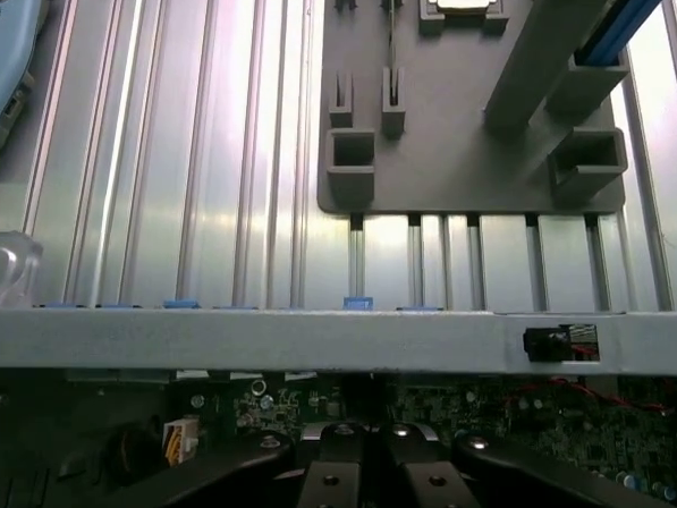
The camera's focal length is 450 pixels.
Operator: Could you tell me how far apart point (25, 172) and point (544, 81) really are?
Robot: 35.8cm
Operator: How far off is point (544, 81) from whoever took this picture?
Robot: 26.2cm
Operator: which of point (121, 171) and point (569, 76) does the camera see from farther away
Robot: point (121, 171)
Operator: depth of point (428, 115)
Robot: 32.1cm
